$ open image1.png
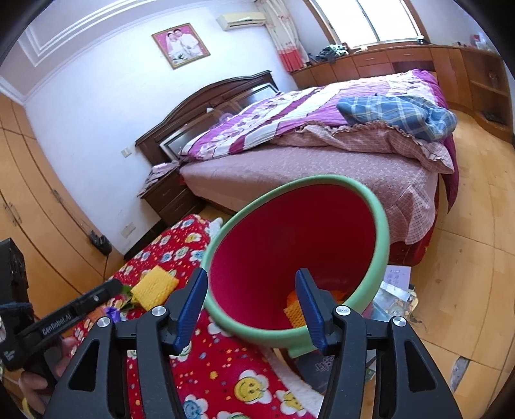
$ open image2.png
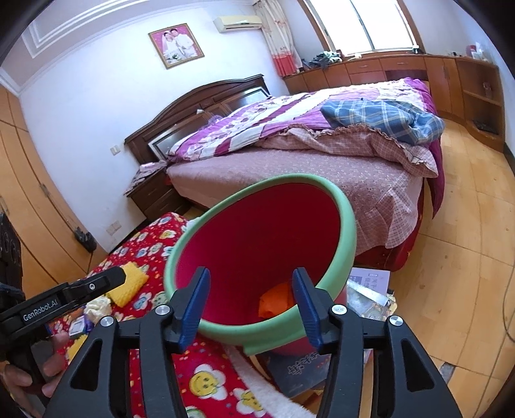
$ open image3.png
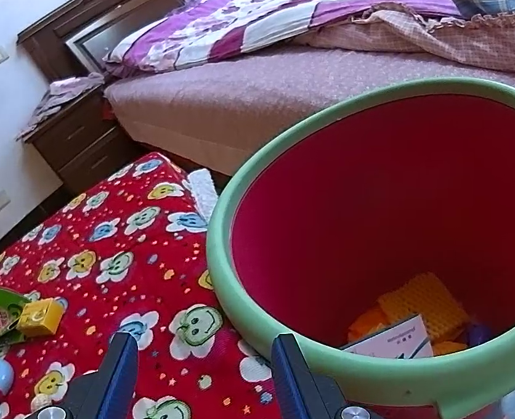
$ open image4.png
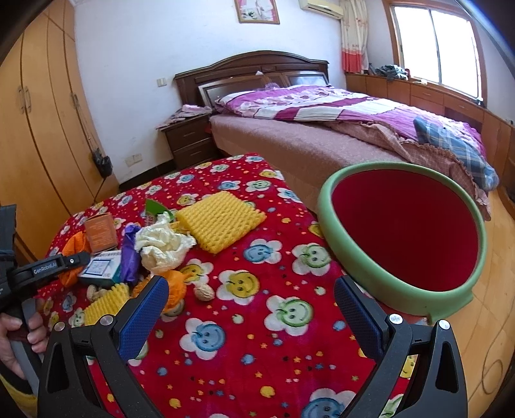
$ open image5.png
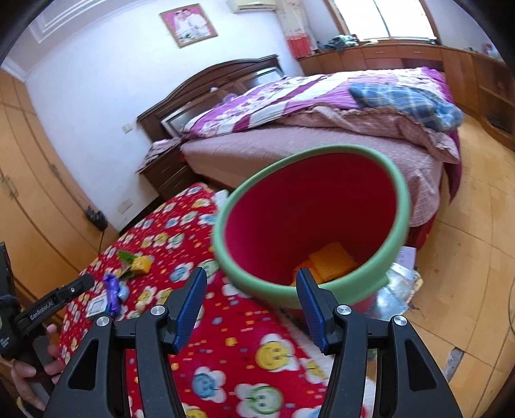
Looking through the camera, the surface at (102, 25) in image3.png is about one hundred seventy-nine centimetres away.
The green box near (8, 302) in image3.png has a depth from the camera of thirty centimetres.
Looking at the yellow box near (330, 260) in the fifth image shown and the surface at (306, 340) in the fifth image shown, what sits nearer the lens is the surface at (306, 340) in the fifth image shown.
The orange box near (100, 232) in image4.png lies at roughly twenty-two centimetres from the camera.
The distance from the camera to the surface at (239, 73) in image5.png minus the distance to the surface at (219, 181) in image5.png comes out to fifty-eight centimetres.
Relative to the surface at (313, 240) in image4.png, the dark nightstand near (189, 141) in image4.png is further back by one hundred forty-one centimetres.
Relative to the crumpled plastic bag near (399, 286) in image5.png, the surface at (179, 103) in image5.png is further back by one hundred forty-six centimetres.
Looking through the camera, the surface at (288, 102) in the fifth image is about eighty-two centimetres away.
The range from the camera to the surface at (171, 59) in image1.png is one hundred sixty-three centimetres.
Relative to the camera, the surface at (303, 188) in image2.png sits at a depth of twenty-eight centimetres.
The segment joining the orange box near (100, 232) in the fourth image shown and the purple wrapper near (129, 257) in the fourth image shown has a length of nine centimetres.
